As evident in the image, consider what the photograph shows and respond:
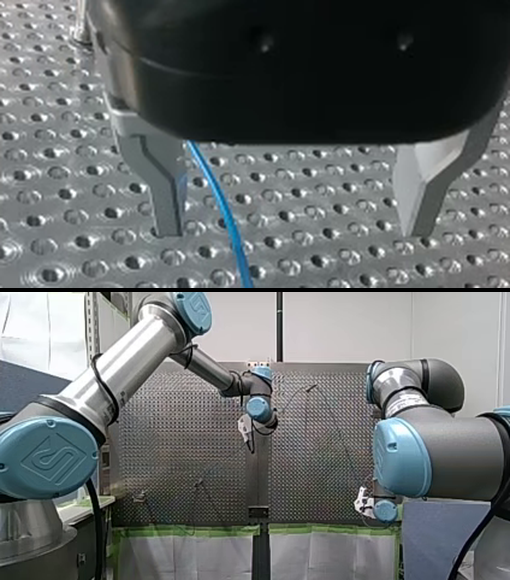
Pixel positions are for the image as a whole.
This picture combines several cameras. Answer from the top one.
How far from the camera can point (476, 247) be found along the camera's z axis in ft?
0.90

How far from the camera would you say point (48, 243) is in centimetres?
21.8

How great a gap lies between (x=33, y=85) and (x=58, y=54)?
39 mm

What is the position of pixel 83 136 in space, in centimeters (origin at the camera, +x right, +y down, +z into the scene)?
(-7.7, -0.3, 28.1)

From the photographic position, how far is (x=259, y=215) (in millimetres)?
259

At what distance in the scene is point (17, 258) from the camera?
0.682 ft

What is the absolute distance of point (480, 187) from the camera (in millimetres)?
320

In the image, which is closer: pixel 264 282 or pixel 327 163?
pixel 264 282

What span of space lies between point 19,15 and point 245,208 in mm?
201

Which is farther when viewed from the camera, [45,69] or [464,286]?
[45,69]

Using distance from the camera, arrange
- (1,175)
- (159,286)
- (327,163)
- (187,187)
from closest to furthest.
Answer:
(159,286)
(1,175)
(187,187)
(327,163)

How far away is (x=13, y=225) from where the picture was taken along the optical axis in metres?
0.22

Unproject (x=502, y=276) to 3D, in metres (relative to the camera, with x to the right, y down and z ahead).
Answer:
(0.104, 0.056, 0.260)

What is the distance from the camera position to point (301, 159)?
30.4 cm

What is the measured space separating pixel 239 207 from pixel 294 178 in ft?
0.13

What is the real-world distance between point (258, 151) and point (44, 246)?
0.12 m

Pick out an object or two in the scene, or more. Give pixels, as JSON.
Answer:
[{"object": "blue cable", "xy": [243, 268]}]

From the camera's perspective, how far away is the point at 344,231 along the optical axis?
262mm
